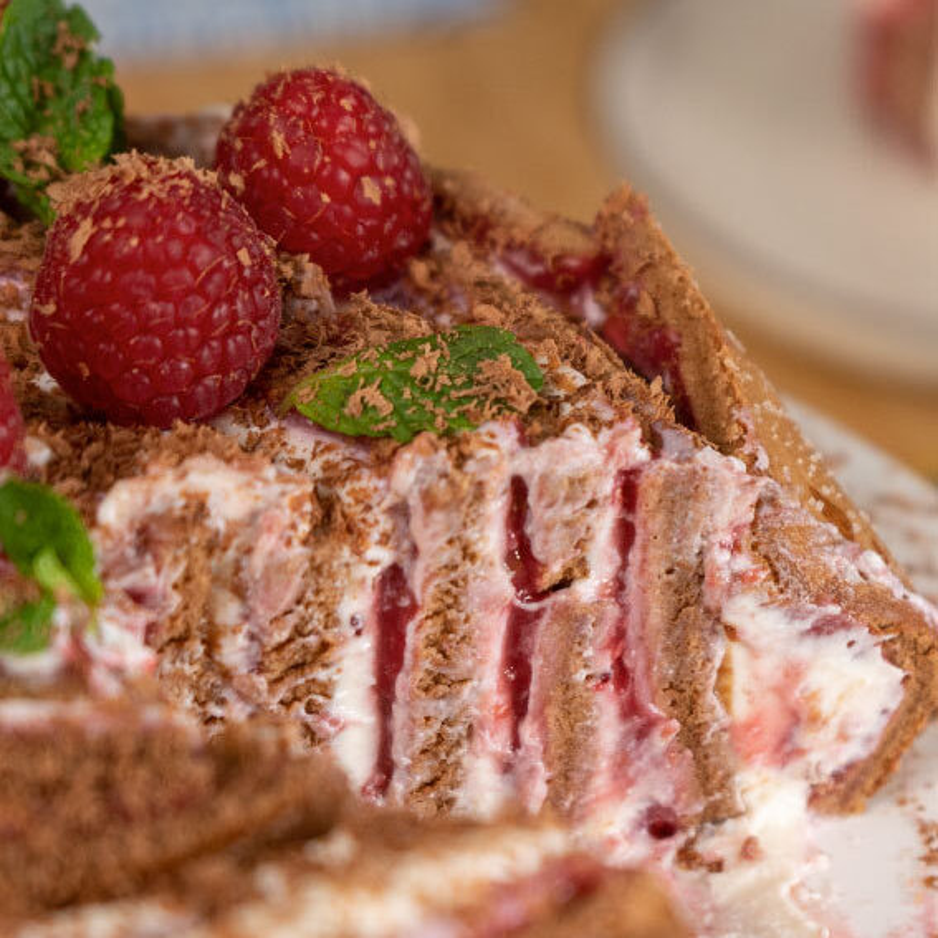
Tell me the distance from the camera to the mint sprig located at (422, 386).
18.1cm
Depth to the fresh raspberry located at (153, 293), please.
17.3cm
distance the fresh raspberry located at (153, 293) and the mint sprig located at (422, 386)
2.3cm
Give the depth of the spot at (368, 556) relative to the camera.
18.2cm
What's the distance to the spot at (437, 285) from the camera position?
20.0cm
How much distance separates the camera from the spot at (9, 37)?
19.9cm
